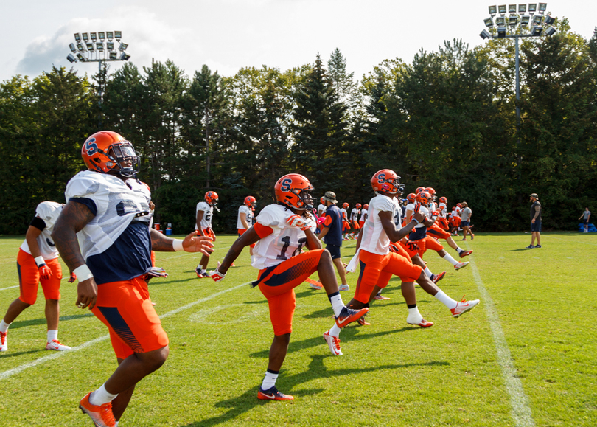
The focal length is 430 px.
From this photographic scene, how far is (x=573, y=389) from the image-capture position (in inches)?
152

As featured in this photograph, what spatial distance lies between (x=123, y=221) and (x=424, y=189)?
7.32 metres

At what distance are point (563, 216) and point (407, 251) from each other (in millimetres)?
29933

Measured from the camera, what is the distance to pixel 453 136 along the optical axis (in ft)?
116

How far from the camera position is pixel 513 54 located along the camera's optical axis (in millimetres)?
39594

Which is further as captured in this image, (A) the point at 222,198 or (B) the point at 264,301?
(A) the point at 222,198

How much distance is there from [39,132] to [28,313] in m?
37.9

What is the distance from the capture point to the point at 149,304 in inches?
114

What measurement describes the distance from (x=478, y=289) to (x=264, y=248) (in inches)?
247

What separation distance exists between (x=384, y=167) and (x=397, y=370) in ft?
111

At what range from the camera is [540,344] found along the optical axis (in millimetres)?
5094

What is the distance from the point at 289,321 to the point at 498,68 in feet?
138

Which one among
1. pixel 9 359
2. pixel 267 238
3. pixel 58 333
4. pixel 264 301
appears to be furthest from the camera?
pixel 264 301

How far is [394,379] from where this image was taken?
4234mm

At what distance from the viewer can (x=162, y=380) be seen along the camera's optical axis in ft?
14.2

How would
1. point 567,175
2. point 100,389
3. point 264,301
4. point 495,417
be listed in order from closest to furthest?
point 100,389 → point 495,417 → point 264,301 → point 567,175

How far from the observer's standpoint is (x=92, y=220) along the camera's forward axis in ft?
9.22

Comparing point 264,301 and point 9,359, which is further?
point 264,301

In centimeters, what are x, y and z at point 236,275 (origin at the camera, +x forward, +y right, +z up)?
(1159, -166, -165)

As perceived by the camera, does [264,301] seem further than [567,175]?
No

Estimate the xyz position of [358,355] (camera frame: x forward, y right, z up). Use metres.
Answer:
(5.01, 0.69, -1.63)

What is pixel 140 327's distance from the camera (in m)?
2.78

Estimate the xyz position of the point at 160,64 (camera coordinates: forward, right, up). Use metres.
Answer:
(41.12, -13.07, 14.08)
